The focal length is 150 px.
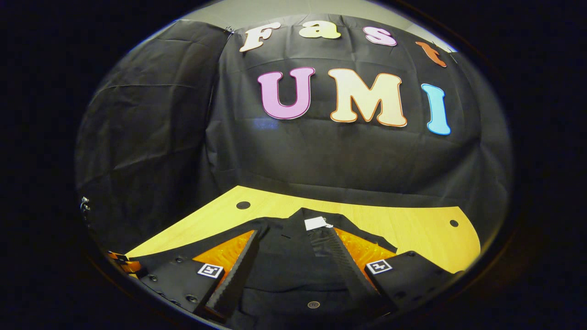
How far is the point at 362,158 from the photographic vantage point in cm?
62.9

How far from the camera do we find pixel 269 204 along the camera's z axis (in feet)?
1.71

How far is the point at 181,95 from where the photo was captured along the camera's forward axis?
545 mm

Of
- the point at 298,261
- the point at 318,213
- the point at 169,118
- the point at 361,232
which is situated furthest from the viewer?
the point at 169,118

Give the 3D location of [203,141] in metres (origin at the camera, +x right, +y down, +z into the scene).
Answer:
(-0.552, -0.273, 0.813)

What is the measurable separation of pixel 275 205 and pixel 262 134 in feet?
1.50

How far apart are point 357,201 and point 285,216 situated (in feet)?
1.45

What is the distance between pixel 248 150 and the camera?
2.711 feet

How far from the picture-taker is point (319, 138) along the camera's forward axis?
2.188 feet

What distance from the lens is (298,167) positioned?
75.8 centimetres

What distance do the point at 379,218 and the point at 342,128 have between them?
45.3cm

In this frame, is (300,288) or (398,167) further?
(398,167)

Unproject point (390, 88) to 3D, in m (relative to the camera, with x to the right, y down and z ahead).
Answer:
(0.444, -0.463, 0.447)

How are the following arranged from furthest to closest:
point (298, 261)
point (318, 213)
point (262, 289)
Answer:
1. point (318, 213)
2. point (298, 261)
3. point (262, 289)

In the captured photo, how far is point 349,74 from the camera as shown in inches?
19.35

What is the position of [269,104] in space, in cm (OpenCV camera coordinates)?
(-11.0, -43.7, 68.4)

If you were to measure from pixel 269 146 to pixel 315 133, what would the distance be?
25.4 centimetres

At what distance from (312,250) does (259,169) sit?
0.64m

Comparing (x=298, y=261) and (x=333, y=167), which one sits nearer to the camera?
(x=298, y=261)

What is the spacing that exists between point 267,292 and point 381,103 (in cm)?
80.7

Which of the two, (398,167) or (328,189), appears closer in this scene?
(398,167)

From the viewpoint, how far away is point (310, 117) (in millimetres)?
645

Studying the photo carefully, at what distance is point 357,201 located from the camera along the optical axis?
28.00 inches
